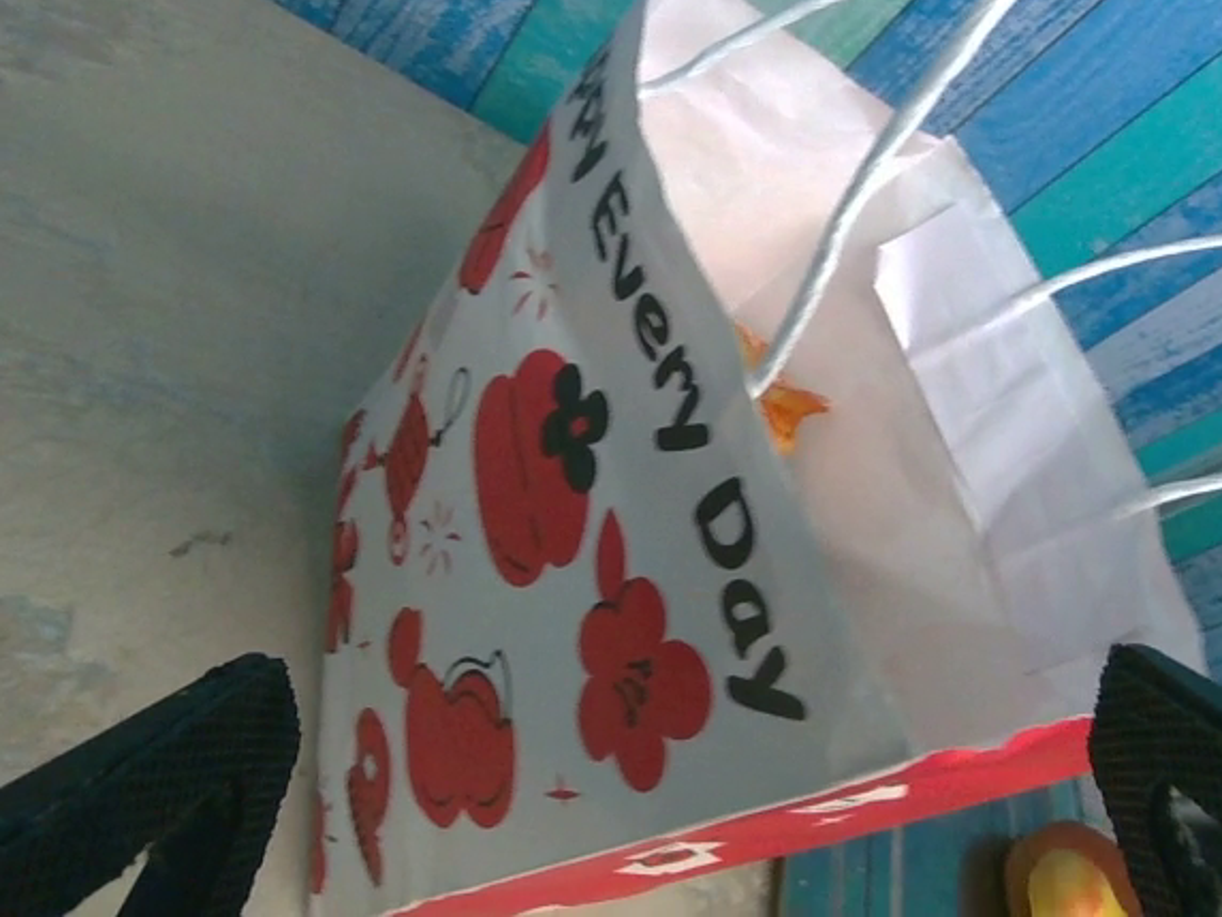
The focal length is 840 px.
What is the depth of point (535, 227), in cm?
21.2
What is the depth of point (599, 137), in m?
0.18
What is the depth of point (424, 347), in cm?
26.7
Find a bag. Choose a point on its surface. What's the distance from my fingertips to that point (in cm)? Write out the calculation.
Where the fingertips would meet: at (693, 694), depth ≈ 9.5 cm
Bag: at (644, 650), depth ≈ 16.4 cm
Forward = object depth − fingertip depth = 16.4 − 9.5 = 6.9 cm
Right of the fingertips ≈ -0.9 cm
Down from the fingertips ≈ 1.5 cm
Total distance = √(forward² + right² + down²) = √(6.9² + (-0.9)² + 1.5²) = 7.1 cm
